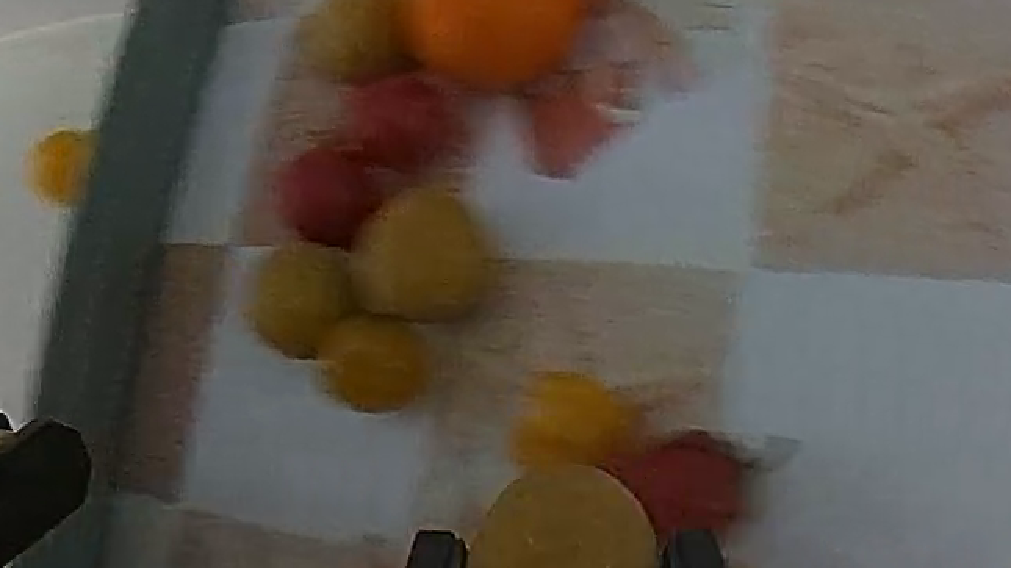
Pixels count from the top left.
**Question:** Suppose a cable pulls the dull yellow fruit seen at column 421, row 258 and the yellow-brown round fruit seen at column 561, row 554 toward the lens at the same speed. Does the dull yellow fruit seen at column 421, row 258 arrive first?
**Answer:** no

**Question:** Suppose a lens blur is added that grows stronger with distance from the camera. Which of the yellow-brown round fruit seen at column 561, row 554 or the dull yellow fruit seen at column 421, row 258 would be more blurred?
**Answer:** the dull yellow fruit

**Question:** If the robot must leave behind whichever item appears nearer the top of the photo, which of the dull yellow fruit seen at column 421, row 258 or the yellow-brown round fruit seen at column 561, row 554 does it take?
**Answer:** the yellow-brown round fruit

